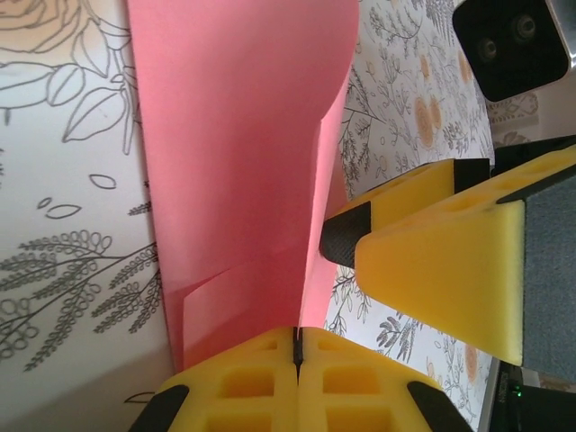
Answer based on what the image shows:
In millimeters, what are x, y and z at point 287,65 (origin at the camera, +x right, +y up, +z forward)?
(-1, 51, 117)

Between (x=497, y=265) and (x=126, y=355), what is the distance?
0.264 feet

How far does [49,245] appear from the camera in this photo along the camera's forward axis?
66mm

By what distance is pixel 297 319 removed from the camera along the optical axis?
105 millimetres

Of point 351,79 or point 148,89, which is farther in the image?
point 351,79

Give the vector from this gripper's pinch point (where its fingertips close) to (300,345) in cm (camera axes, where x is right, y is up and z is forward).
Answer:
(0.0, 0.6, -1.5)

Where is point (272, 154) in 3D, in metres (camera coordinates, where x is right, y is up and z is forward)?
(-0.006, 0.019, 0.110)

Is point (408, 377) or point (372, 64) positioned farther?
point (372, 64)

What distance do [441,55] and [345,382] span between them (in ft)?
1.173

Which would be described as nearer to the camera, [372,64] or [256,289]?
[256,289]

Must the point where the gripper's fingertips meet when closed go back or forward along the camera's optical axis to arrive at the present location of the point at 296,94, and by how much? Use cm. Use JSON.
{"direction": "forward", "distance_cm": 2.3}

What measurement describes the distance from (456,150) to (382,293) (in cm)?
30.2

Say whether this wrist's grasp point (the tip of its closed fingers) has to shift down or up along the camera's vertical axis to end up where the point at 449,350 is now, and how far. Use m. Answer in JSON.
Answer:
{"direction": "down", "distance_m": 0.063}

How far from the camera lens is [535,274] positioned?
2.79 inches

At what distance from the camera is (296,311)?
4.16 inches

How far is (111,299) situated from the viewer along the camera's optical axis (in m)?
0.074

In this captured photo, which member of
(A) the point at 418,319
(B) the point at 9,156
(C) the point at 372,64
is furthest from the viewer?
(C) the point at 372,64

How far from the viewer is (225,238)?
0.100 m

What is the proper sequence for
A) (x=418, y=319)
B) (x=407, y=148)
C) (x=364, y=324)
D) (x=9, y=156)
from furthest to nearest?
1. (x=407, y=148)
2. (x=364, y=324)
3. (x=418, y=319)
4. (x=9, y=156)

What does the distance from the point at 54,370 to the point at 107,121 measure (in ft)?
0.169

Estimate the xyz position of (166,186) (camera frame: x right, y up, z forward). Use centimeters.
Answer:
(-3.1, 0.7, 8.7)

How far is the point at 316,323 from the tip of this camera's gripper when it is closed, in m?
0.035

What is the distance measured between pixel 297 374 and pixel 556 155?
8.8 cm

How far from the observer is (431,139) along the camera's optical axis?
279 millimetres

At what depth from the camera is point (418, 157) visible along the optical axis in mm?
246

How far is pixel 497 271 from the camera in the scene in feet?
0.235

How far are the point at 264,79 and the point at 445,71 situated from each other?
0.980 ft
